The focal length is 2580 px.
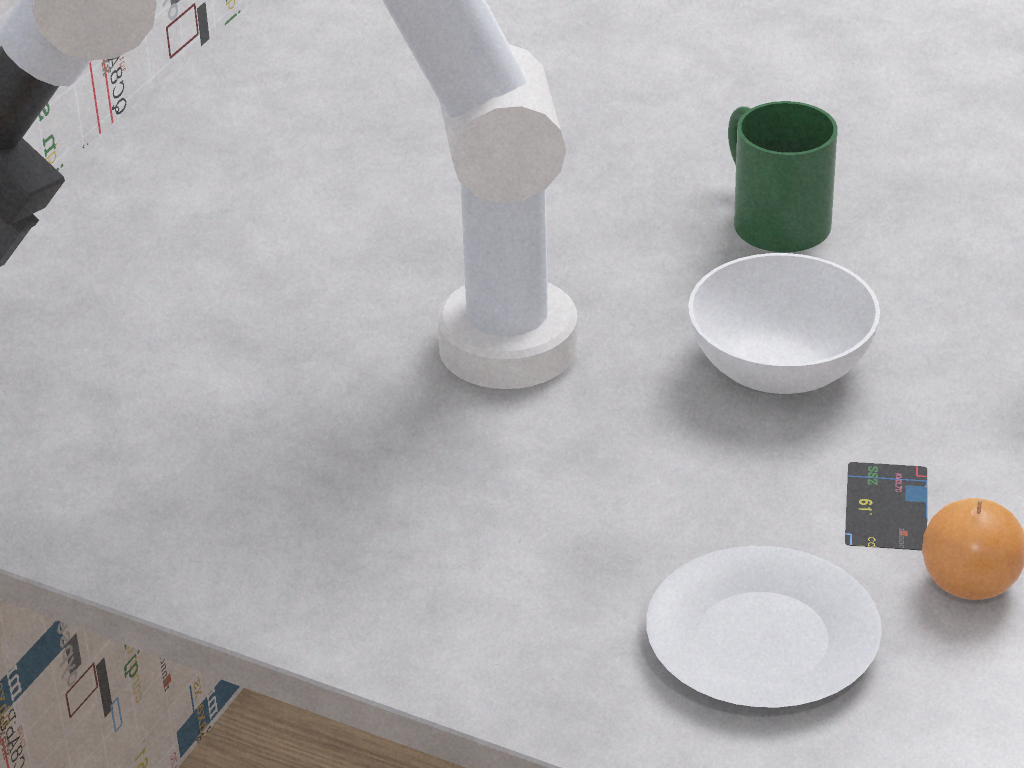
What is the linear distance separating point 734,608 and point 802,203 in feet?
1.347

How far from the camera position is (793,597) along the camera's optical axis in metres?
1.663

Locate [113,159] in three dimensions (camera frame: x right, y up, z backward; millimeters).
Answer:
(-324, 183, -2099)

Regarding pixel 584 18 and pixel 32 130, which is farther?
pixel 584 18

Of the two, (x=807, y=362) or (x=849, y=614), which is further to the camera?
(x=807, y=362)

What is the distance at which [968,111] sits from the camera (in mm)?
2124

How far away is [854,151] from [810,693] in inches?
24.92

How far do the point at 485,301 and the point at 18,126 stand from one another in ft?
1.152

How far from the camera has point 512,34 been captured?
7.350 feet

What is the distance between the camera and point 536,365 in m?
1.835

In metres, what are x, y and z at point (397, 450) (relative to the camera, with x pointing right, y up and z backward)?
(-0.080, -0.046, -1.797)

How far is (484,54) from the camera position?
5.579 ft

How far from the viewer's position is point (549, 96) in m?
1.753

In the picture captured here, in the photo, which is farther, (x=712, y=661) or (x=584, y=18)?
(x=584, y=18)

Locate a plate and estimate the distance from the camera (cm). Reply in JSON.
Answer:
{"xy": [763, 626], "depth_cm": 164.3}

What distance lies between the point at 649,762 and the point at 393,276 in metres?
0.537

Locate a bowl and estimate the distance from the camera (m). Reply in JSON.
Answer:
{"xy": [783, 321], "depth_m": 1.889}

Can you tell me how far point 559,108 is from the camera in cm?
214.4

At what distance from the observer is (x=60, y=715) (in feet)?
7.635
